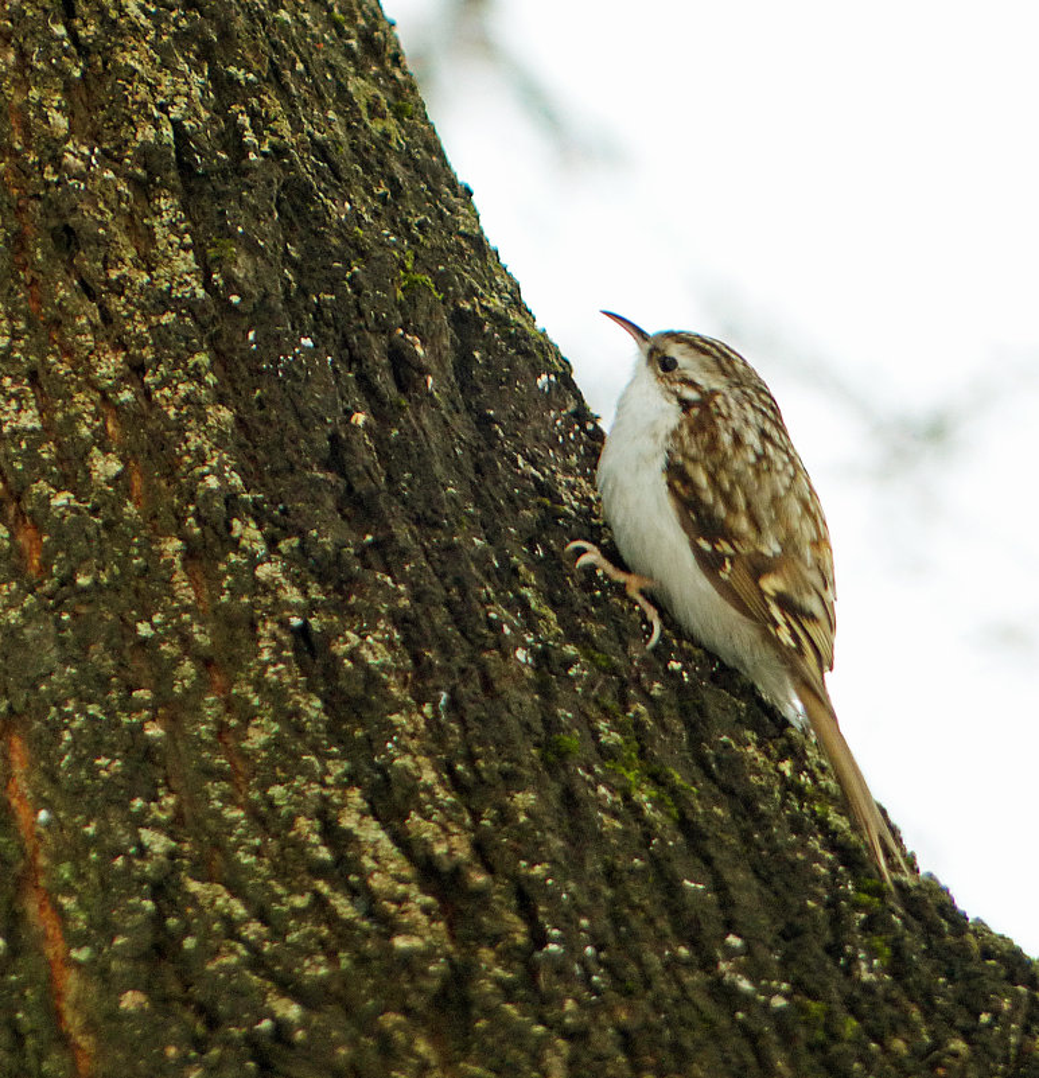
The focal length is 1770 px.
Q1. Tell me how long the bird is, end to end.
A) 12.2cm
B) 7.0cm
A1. A) 12.2cm

